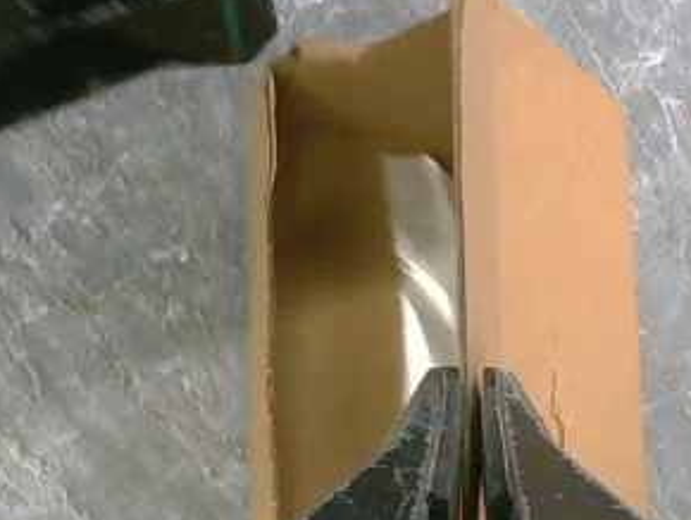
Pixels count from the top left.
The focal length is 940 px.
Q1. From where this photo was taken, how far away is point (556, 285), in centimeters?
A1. Estimated at 20 centimeters.

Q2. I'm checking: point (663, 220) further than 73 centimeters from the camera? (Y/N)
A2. N

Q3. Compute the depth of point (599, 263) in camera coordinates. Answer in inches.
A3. Depth: 9 inches.

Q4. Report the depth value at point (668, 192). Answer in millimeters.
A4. Roughly 331 millimeters.

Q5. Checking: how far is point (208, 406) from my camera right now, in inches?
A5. 11 inches or so.

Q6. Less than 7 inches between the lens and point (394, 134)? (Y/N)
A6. N

